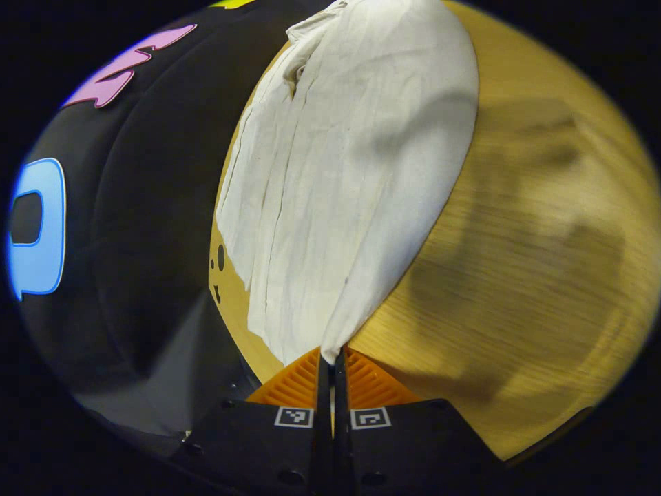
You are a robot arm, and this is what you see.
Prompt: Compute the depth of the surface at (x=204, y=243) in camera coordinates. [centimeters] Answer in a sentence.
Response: Seen from the camera, the surface at (x=204, y=243) lies at a depth of 48.1 cm.

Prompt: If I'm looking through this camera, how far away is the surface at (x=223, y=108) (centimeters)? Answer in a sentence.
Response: The surface at (x=223, y=108) is at a depth of 35.8 cm.

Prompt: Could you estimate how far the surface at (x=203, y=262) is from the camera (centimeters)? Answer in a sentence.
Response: In camera coordinates, the surface at (x=203, y=262) has a depth of 49.2 cm.

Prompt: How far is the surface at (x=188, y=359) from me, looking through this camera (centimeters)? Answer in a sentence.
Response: The distance between the lens and the surface at (x=188, y=359) is 41.0 cm.

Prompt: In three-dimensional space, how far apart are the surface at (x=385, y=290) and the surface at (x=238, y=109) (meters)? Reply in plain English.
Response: Straight-line distance, the surface at (x=385, y=290) to the surface at (x=238, y=109): 0.549 m.

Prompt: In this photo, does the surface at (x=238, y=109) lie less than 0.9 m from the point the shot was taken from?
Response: yes

